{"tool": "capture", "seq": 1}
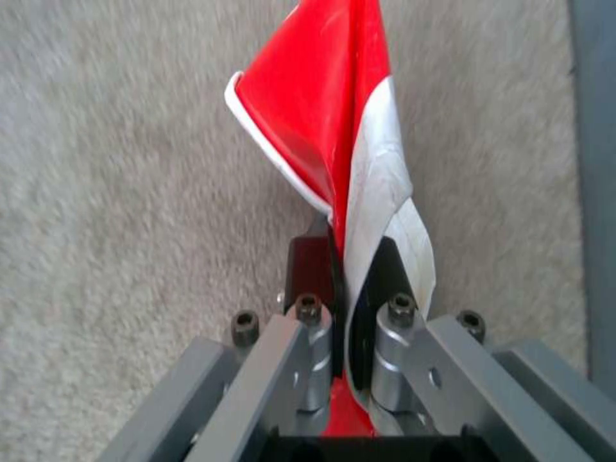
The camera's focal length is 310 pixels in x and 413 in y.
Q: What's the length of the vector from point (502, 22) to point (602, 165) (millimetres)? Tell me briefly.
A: About 76 mm, straight-line.
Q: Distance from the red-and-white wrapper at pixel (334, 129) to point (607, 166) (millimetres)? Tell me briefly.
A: Around 138 mm.
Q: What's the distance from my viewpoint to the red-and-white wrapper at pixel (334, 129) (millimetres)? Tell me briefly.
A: 118 mm, roughly.
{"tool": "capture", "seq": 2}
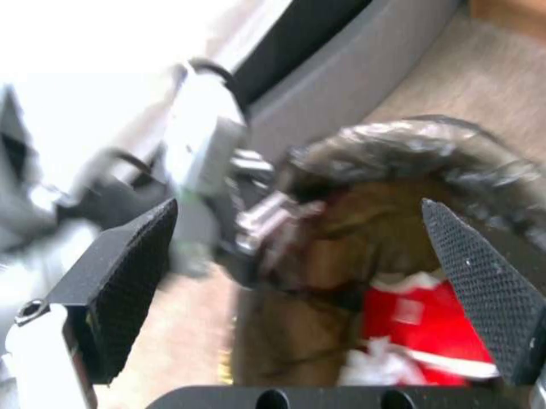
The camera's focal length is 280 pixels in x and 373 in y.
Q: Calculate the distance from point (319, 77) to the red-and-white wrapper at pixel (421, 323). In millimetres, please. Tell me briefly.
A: roughly 416 mm
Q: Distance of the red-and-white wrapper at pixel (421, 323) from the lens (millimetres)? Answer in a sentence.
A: It's about 429 mm away.
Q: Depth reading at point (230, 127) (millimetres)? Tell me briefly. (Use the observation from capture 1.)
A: Around 147 mm.
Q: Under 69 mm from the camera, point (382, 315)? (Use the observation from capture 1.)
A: no
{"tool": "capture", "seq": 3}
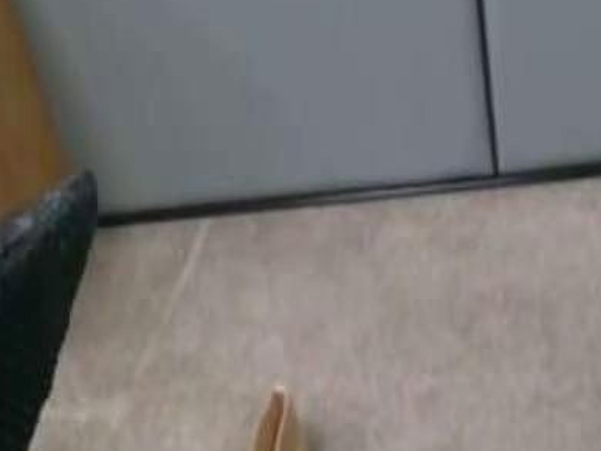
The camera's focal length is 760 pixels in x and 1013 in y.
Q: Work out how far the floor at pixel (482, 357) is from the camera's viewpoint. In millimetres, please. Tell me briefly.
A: Maybe 678 mm.
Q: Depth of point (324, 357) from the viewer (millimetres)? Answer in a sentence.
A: I'd say 740 mm.
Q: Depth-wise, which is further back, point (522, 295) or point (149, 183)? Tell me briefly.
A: Point (149, 183), I'd say.
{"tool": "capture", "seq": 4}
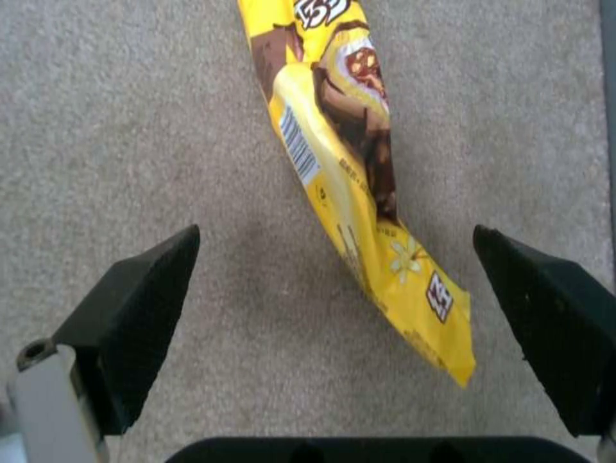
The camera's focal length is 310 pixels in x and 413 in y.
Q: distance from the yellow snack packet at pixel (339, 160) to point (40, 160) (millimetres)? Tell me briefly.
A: Straight line: 161 mm.
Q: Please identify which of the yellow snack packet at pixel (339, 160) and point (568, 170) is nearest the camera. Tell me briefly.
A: Looks like the yellow snack packet at pixel (339, 160).
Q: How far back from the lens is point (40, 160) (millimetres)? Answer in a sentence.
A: Point (40, 160) sits about 168 mm away.
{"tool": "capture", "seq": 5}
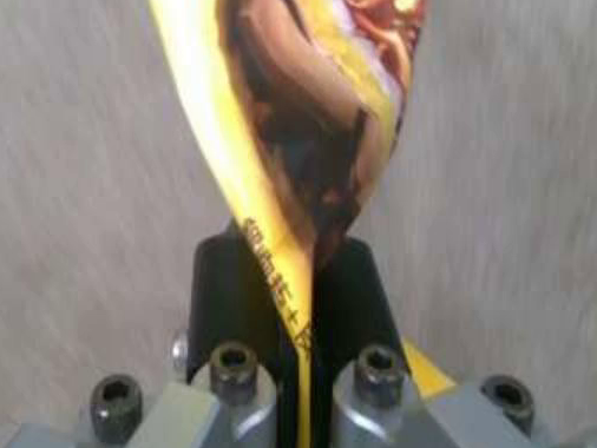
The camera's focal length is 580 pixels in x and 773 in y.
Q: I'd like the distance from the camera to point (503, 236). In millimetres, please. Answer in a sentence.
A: It's about 358 mm away.
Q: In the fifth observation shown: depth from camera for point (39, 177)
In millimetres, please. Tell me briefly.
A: Approximately 288 mm.
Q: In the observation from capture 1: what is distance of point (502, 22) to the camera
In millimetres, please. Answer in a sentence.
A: Its depth is about 172 mm.
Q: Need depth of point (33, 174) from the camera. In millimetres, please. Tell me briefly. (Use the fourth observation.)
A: 167 mm or so.
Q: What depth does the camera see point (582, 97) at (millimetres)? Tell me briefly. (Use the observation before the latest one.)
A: About 240 mm from the camera.
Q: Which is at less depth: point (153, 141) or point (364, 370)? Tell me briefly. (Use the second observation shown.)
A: Should be point (364, 370).
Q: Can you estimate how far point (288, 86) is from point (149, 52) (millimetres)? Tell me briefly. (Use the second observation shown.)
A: Straight line: 283 mm.
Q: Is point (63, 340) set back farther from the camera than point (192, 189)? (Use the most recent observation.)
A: no
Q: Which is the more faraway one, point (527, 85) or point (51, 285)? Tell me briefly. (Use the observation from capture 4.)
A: Looks like point (527, 85).
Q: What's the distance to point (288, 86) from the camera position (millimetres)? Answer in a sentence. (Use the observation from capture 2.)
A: Point (288, 86) sits about 611 mm away.
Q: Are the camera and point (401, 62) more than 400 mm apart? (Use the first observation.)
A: no
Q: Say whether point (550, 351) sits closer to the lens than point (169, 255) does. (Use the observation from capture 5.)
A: no
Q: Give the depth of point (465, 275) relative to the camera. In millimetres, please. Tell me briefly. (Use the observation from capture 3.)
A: Looks like 769 mm.
